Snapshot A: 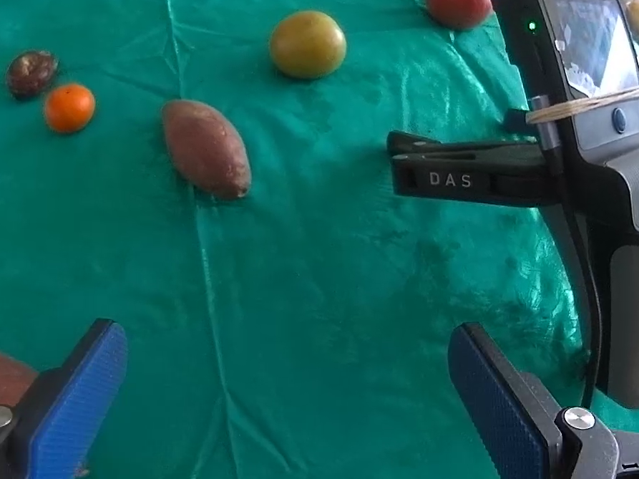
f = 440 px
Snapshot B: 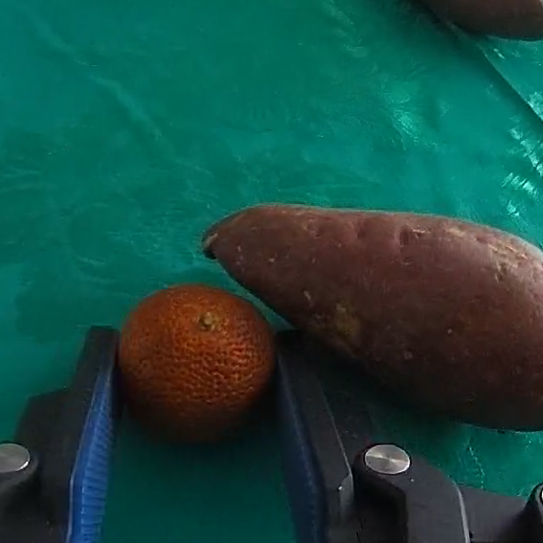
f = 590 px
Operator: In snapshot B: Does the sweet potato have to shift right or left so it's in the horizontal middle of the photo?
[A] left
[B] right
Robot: A
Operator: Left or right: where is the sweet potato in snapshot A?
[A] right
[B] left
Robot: B
